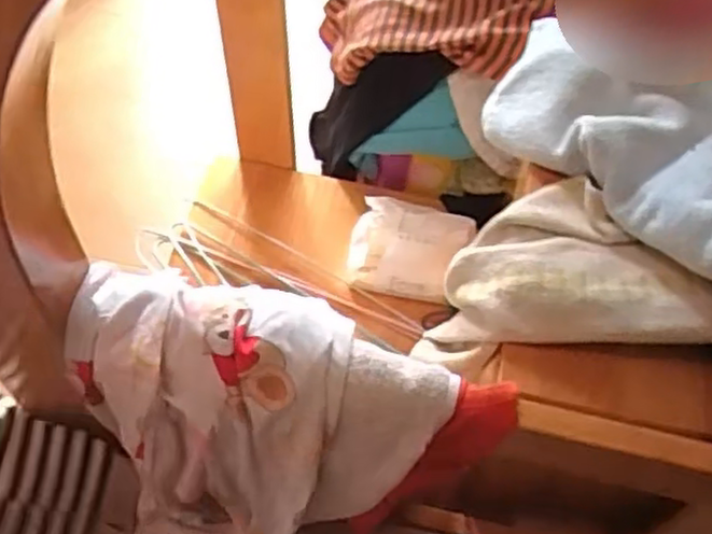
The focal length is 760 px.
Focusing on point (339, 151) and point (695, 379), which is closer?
point (695, 379)

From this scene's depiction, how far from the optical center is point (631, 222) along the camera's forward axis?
566mm

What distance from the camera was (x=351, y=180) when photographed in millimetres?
985

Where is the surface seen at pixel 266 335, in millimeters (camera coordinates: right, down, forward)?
(-57, 44, 481)

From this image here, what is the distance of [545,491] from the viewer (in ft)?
2.32

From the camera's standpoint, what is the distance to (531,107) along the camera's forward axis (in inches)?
25.76

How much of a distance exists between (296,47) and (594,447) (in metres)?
1.50

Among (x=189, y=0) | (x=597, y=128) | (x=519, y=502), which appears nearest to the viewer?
(x=597, y=128)

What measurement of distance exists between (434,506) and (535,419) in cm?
26.8

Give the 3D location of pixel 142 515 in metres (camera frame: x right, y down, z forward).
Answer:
(-0.181, 0.210, 0.634)

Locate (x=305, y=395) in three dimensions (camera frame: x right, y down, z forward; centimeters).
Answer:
(-3.2, 8.2, 48.0)

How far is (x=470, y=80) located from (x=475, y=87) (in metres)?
0.01

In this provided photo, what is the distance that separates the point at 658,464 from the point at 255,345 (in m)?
0.27

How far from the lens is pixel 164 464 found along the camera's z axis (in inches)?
20.72

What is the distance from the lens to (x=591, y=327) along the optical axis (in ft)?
1.74

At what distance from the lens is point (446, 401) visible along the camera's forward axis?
0.48 m

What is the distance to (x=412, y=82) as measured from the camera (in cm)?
87.9

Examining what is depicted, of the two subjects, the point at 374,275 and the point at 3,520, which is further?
the point at 374,275

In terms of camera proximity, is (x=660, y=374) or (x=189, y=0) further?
(x=189, y=0)

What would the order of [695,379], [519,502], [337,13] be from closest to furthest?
[695,379] → [519,502] → [337,13]

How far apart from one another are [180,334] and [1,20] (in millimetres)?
240

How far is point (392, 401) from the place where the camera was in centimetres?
47.8

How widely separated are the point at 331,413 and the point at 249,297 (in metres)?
0.10
